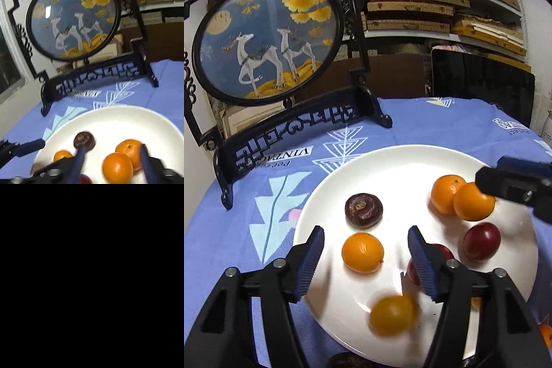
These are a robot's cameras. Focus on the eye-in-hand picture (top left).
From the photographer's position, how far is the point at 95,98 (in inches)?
16.10

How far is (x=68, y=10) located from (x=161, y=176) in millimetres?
438

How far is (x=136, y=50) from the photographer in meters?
0.385

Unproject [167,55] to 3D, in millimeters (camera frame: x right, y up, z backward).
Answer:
(578, 318, -912)

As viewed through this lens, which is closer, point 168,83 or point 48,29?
point 168,83

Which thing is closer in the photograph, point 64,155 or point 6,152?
point 6,152

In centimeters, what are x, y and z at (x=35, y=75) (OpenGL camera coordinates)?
(-20.6, 6.6, -45.7)

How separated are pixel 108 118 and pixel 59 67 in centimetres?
134.2

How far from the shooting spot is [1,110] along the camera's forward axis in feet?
3.507

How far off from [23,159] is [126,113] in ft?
0.915

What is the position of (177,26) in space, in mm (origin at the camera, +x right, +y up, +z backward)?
(596, 524, -750)

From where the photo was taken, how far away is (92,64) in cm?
42.3

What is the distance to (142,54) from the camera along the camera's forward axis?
0.373 m

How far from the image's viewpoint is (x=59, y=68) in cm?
149.8

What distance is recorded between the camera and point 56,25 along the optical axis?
1.240 ft

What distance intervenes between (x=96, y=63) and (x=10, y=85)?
1186 millimetres

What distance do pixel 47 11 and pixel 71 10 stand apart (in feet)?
0.265

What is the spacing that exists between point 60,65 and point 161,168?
5.035ft

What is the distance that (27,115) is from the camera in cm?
49.4

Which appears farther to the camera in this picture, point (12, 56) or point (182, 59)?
point (12, 56)

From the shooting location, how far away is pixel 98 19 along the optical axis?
0.355m

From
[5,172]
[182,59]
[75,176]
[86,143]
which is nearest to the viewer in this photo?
[75,176]

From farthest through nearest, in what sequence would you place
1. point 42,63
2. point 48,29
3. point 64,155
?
point 42,63
point 48,29
point 64,155
